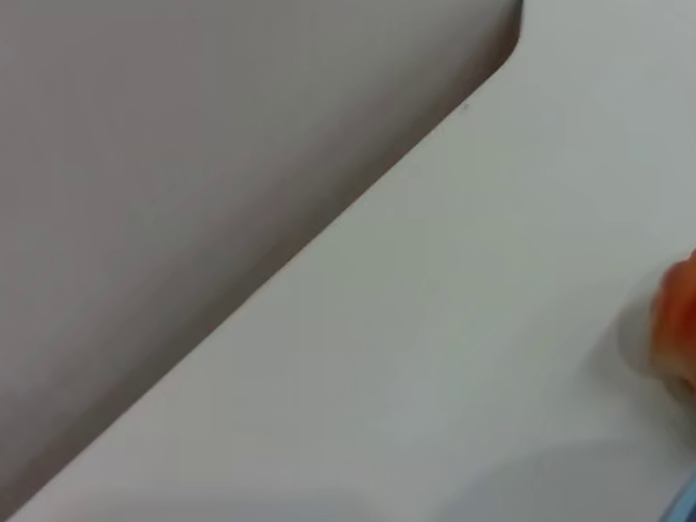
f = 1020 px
Question: Which one is deeper in the image, the point at (641, 487) or the point at (430, 32)?
Answer: the point at (430, 32)

Question: Distance of the point at (84, 361) relative to the point at (505, 336) in inches?
Answer: about 6 inches

Question: Give the 3D distance separating the point at (611, 410) and the point at (4, 403). I need it in inches.
Answer: about 8 inches

Question: the depth at the point at (403, 333) in inches?
Answer: about 14 inches

Question: What's the distance from my viewpoint to the point at (611, 410) in inches?
Answer: about 13 inches

Question: What's the z-distance of the point at (4, 403) from the camera in inches?
Answer: about 13 inches

